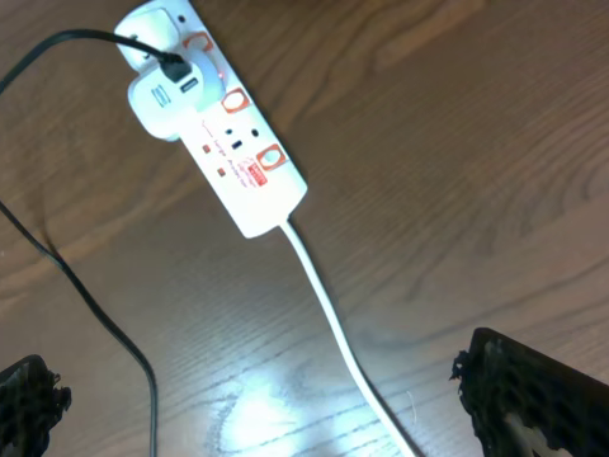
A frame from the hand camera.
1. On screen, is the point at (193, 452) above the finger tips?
No.
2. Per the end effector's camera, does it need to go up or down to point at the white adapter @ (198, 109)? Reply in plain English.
To point right at the white adapter @ (198, 109), the image-frame shift for the gripper is up.
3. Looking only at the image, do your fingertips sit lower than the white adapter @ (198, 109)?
Yes.
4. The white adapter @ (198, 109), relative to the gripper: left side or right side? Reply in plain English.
The white adapter @ (198, 109) is positioned to the gripper's left.
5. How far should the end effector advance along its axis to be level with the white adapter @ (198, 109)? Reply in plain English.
The approach depth from the fingertips to the white adapter @ (198, 109) is about 9.3 in.
